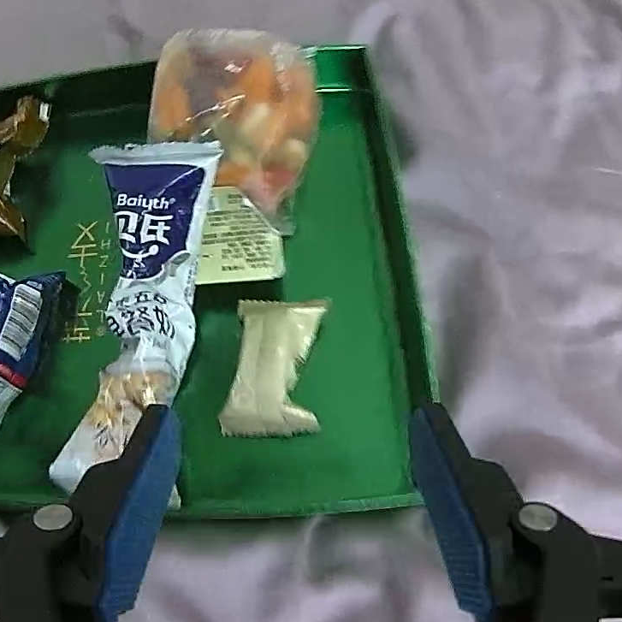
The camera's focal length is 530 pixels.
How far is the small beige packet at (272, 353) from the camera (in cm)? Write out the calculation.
Real size ~ 5.4 cm
Endpoints: (267, 437), (276, 301)
Size in pixels = sqrt((276 - 267)**2 + (437 - 301)**2) = 136 px
Distance = focal length * real size / size in pixels = 530 * 5.4 / 136 = 21.0 cm
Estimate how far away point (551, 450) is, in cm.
18.5
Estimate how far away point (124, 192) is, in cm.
18.2
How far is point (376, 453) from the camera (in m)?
0.199
